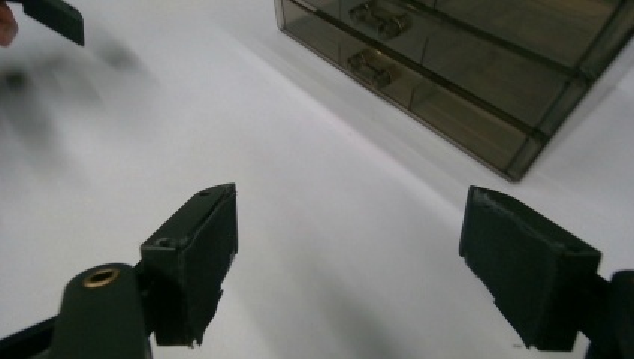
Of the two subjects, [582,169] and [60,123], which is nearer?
[582,169]

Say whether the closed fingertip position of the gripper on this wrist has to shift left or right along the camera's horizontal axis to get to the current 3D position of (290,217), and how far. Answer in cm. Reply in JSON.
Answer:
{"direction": "left", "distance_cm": 2.3}

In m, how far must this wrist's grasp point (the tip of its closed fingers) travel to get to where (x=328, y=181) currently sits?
0.081

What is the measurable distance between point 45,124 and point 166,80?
0.092m

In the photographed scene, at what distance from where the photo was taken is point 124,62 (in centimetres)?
27.8

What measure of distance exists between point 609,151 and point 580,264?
18.4 cm

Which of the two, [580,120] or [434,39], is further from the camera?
[580,120]

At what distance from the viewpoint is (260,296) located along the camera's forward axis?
15.6 cm

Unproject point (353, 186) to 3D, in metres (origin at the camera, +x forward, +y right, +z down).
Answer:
(0.190, 0.022, 0.003)

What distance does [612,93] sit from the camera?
0.224 metres

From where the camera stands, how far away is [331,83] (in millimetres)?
245

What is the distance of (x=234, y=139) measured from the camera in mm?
217

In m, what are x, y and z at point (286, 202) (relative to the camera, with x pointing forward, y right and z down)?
(0.186, -0.017, 0.013)

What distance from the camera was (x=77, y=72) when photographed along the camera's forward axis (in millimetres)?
274

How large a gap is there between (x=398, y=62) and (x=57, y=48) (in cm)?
31.0

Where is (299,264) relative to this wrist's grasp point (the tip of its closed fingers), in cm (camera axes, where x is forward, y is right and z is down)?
(5.2, -1.7, 3.4)

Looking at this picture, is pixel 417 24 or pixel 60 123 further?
pixel 60 123

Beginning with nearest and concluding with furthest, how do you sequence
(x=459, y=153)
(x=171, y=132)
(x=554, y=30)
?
(x=554, y=30) < (x=459, y=153) < (x=171, y=132)

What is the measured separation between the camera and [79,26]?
22.7 centimetres

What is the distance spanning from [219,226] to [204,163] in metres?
0.134

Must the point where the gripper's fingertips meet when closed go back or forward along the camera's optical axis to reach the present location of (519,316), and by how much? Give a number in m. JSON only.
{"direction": "back", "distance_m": 0.037}

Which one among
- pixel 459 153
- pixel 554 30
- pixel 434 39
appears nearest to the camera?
pixel 554 30

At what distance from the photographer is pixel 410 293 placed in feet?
0.501

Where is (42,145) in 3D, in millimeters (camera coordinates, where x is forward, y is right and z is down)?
(225, -191, -24)

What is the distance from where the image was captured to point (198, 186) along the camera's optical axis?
0.197 metres

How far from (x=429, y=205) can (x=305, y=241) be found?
0.071 metres

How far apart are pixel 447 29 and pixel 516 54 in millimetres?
37
